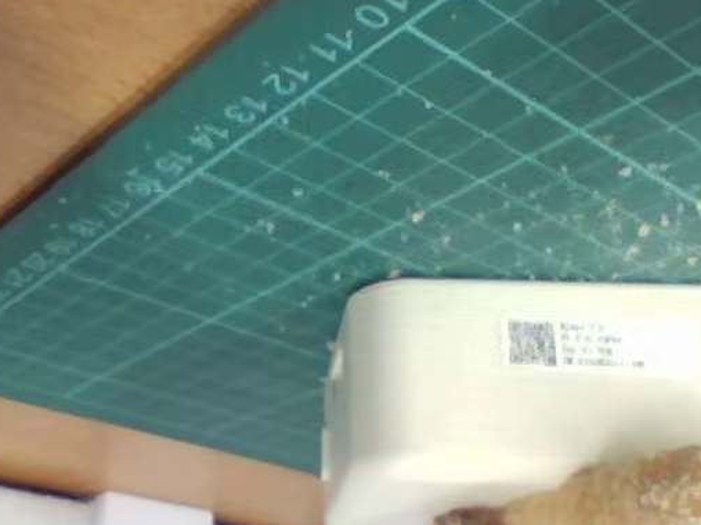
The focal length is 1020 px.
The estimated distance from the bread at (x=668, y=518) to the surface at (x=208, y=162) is 0.15 m.
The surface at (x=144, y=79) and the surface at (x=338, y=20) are 0.05 m apart.
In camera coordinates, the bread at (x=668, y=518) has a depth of 0.27 m.
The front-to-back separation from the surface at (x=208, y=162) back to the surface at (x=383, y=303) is 0.06 m.
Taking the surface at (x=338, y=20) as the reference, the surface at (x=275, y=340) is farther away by 0.14 m.
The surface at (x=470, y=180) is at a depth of 0.27 m.
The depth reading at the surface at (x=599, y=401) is 0.31 m.
